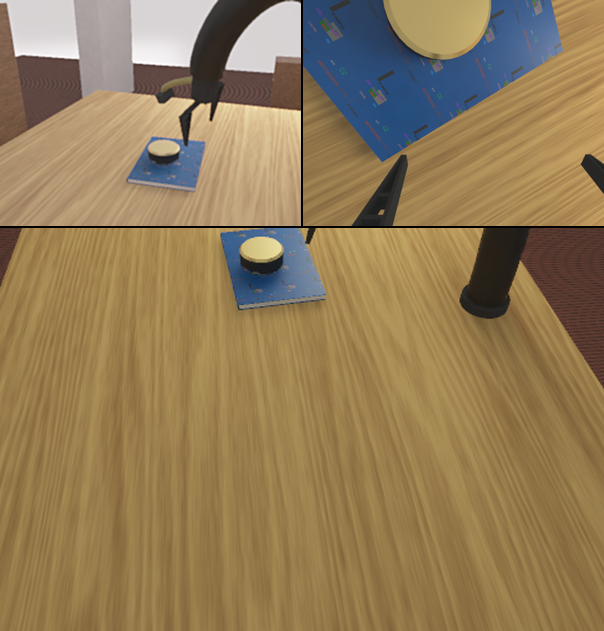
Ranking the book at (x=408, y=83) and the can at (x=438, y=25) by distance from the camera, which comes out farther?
the book
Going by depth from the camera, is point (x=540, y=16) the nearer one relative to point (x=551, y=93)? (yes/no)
yes
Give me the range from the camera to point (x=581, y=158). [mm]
about 303 mm
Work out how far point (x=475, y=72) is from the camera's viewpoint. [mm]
about 197 mm
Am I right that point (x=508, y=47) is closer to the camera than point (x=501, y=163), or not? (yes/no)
yes
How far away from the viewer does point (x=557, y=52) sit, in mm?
about 221 mm
